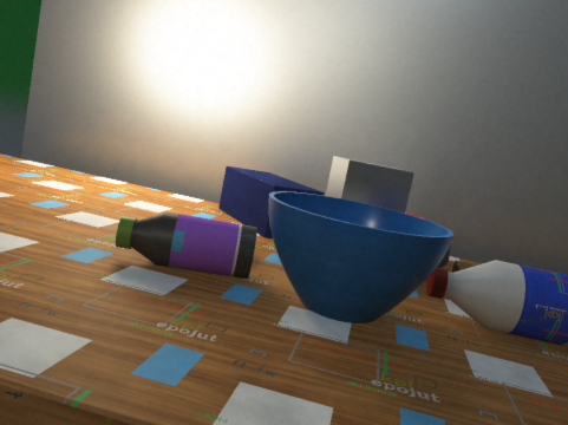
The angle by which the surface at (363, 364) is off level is 0 degrees.
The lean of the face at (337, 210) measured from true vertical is 12 degrees.
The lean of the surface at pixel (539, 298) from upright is 23 degrees.
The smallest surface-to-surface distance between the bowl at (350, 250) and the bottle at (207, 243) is 2.0 centimetres.
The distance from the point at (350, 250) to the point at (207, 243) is 15.2 centimetres.
